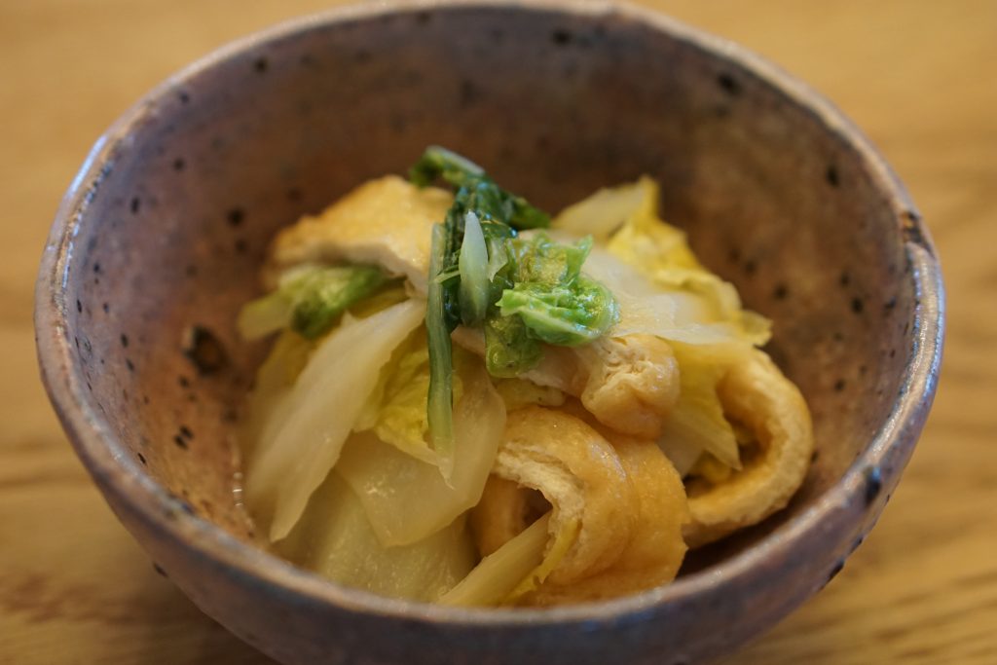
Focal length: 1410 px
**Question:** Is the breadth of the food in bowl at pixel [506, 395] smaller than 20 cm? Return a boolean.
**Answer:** true

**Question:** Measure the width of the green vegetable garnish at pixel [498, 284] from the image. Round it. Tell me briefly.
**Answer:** Around 3 cm, I'd say.

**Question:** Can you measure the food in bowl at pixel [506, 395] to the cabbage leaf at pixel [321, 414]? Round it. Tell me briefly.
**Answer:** About 3 cm.

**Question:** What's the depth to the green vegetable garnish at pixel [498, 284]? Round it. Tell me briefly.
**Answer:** The depth is 19 cm.

